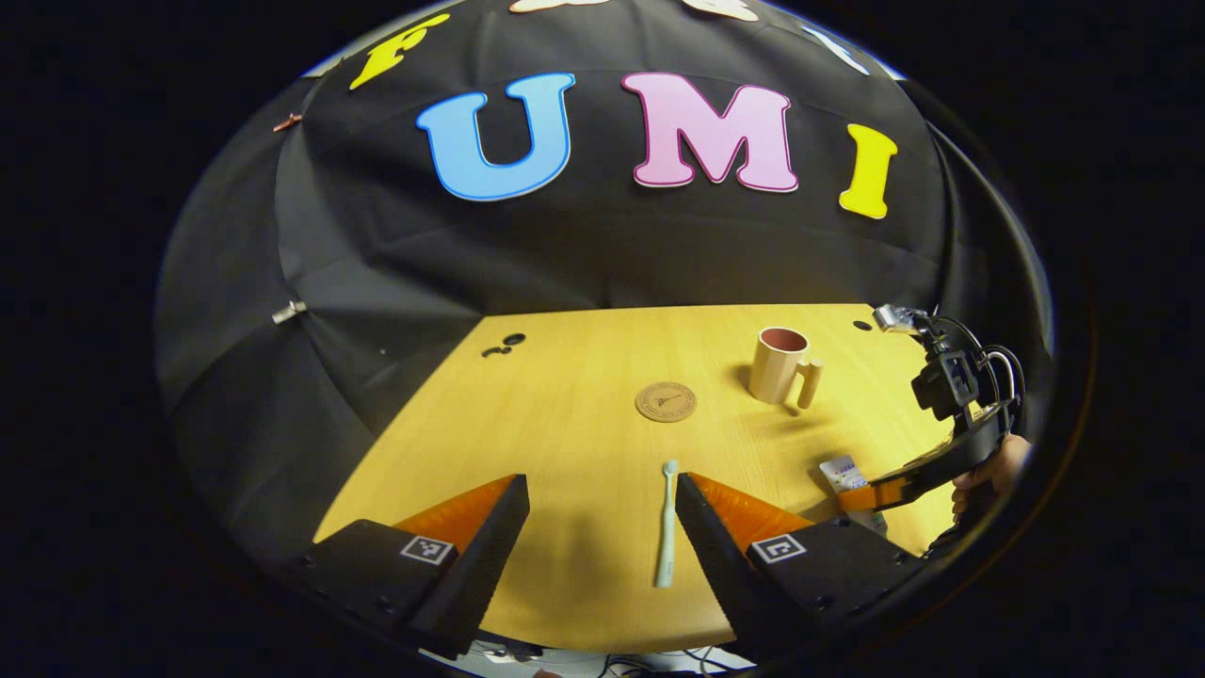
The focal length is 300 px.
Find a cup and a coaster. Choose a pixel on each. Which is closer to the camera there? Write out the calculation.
Cup: at (779, 365), depth ≈ 34.6 cm
Coaster: at (665, 401), depth ≈ 41.9 cm
Comparison: 34.6 < 41.9
Answer: cup
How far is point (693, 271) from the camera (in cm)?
61.7
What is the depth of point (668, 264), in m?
0.610
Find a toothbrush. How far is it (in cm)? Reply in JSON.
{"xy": [666, 523], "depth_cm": 24.5}
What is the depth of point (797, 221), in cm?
51.5
